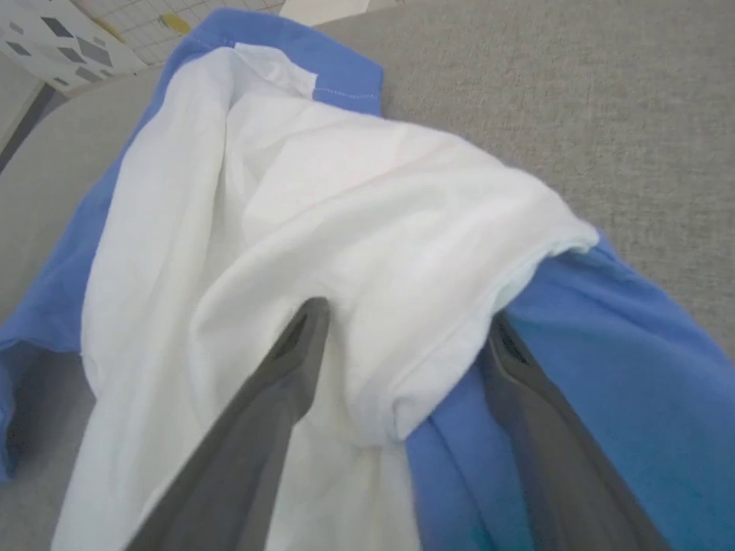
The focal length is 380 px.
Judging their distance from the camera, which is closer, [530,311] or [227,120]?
[530,311]

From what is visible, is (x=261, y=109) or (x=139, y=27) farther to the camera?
(x=139, y=27)

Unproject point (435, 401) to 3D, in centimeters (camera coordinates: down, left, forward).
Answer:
(3.1, -1.7, 9.3)

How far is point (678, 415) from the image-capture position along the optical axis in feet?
0.275

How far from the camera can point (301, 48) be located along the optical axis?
8.12 inches

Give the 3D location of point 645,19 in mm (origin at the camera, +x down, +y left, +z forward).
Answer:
(-107, -116, 148)

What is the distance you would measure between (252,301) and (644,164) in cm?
13.7

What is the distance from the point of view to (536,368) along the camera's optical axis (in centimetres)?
8.2

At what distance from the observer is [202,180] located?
0.556 ft

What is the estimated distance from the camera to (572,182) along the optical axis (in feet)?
0.428

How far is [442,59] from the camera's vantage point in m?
0.187

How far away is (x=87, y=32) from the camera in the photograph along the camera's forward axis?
101.4 centimetres

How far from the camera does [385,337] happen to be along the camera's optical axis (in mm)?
100

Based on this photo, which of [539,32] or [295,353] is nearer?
[295,353]

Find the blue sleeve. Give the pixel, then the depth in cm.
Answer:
(622, 367), 9.2 cm

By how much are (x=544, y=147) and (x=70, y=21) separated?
4.414 feet

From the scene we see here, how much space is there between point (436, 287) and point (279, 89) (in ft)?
0.489

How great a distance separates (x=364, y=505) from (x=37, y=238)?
34.1cm
